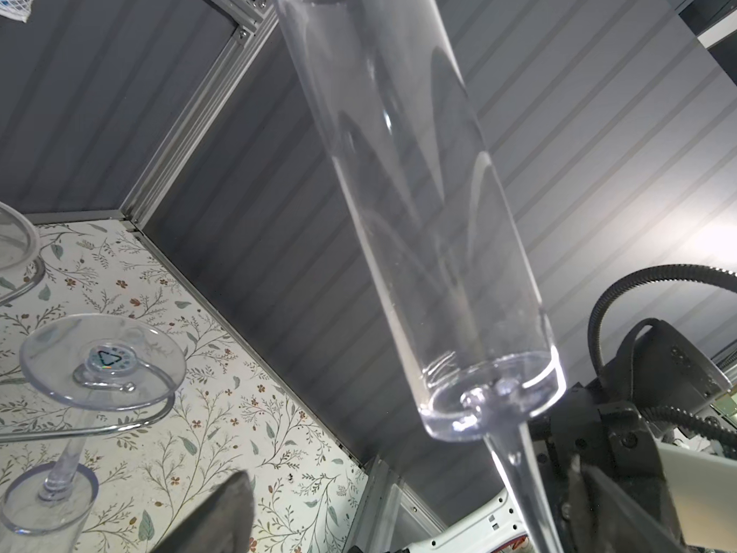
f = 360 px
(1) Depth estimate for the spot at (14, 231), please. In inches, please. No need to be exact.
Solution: 9 inches
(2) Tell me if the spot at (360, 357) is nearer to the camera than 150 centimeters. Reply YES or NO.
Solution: YES
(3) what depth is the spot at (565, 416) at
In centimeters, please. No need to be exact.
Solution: 19 centimeters
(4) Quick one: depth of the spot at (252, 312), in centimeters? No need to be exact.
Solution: 84 centimeters
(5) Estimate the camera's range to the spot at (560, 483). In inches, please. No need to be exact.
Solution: 7 inches
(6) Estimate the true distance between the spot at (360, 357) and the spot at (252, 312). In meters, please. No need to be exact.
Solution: 0.26 meters
